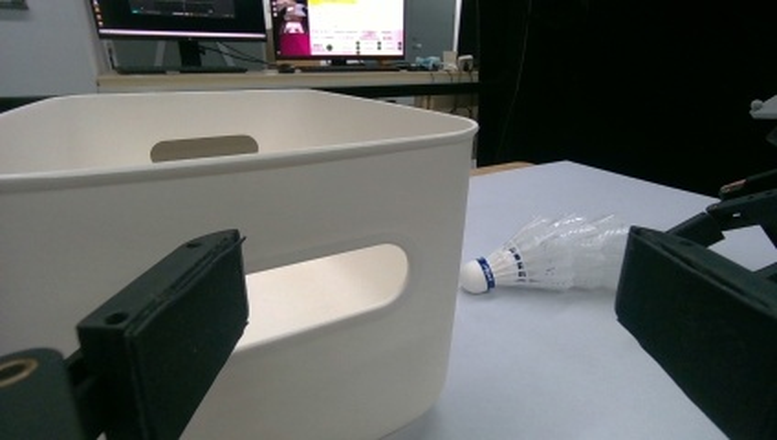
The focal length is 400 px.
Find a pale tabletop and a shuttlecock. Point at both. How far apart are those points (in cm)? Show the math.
Pale tabletop: at (569, 365), depth ≈ 24.3 cm
Shuttlecock: at (550, 255), depth ≈ 30.3 cm
Gap in the image plane ≈ 6.4 cm
Depth gap = 30.3 - 24.3 = 6.0 cm
Distance = √(gap in the image plane² + depth gap²) = √(6.4² + 6.0²) = 8.8 cm
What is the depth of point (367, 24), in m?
1.80
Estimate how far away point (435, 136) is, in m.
0.14
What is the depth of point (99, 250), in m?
0.10
